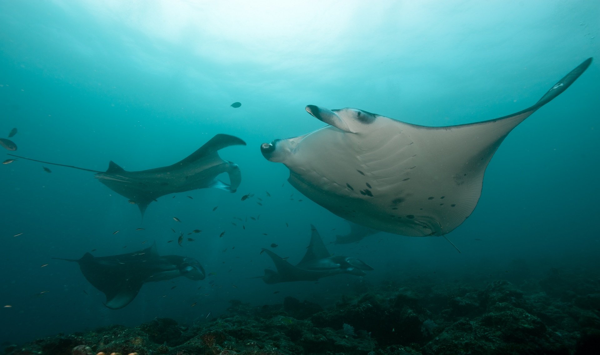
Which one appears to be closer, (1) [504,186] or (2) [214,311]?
(2) [214,311]

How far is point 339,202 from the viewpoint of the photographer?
3.66 metres

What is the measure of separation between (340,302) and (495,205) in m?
99.3

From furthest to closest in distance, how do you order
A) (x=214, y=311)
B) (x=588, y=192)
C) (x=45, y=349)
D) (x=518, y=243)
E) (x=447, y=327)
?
(x=588, y=192)
(x=518, y=243)
(x=214, y=311)
(x=447, y=327)
(x=45, y=349)

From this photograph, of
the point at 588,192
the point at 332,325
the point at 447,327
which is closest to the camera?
the point at 447,327

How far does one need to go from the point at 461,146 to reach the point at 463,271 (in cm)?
1834

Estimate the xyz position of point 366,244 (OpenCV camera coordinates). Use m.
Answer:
(12.26, 12.37, 41.25)

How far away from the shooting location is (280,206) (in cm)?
7850

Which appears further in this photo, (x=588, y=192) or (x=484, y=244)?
(x=588, y=192)

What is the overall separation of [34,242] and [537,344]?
285ft

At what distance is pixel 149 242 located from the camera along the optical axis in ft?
182

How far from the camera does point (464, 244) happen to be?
45.3 m

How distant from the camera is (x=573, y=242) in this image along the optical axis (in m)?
37.2

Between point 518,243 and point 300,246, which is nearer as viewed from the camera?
point 518,243

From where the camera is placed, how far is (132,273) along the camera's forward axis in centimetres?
656

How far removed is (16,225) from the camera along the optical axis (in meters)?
53.0

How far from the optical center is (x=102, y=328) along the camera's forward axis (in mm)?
3973

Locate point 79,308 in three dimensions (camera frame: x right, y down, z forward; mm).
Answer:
(-24923, 14805, 25422)

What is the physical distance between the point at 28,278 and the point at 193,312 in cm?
7179

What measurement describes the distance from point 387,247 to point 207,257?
1653 inches

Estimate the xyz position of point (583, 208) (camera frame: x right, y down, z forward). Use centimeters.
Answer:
(8637, 946, 6831)

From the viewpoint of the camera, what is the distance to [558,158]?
6469 centimetres

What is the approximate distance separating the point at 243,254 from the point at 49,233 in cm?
5416
